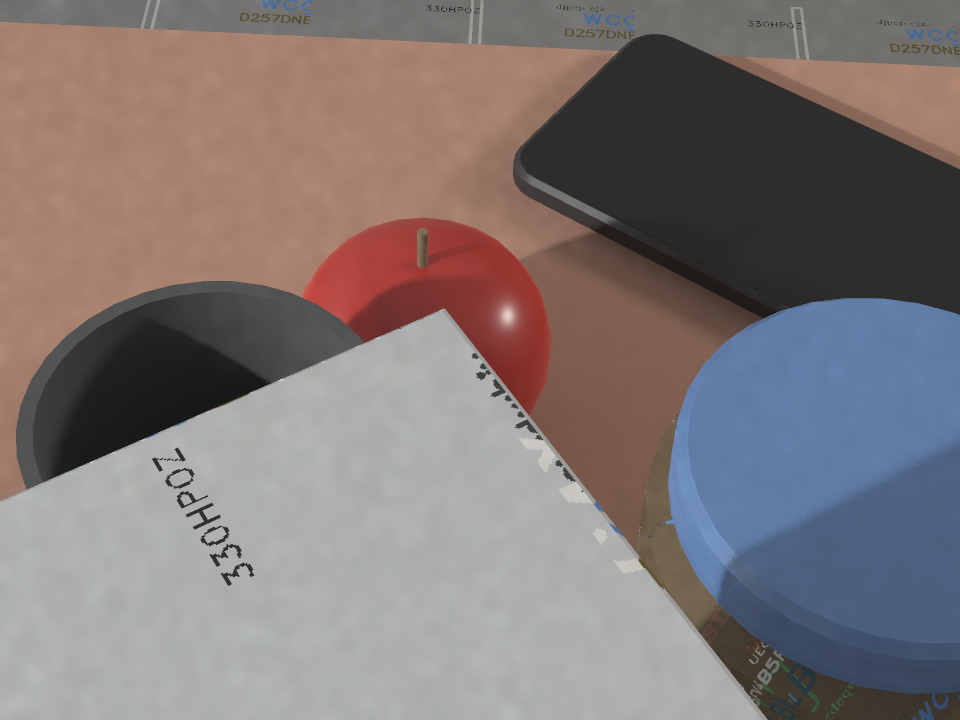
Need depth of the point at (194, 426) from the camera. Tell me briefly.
I'd say 7.3 in.
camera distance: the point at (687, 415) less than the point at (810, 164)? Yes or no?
Yes.
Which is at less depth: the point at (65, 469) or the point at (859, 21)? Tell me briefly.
The point at (65, 469) is the nearer one.
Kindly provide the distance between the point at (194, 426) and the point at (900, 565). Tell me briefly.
5.9 in
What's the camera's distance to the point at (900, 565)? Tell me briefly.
About 11.5 in.
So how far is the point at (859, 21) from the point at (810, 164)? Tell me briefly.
The distance is about 57.9 in.
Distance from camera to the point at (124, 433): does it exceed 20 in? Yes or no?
No.
